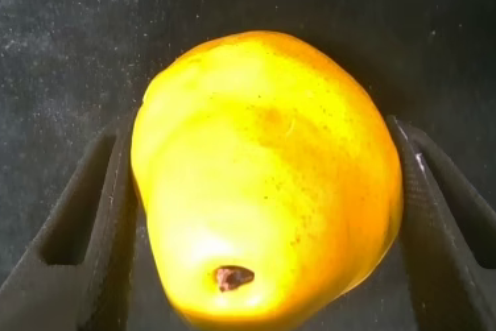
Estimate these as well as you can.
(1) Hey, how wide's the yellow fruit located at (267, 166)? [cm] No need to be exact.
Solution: Maybe 6 cm.
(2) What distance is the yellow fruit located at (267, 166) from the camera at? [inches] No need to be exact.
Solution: 3 in from the camera.
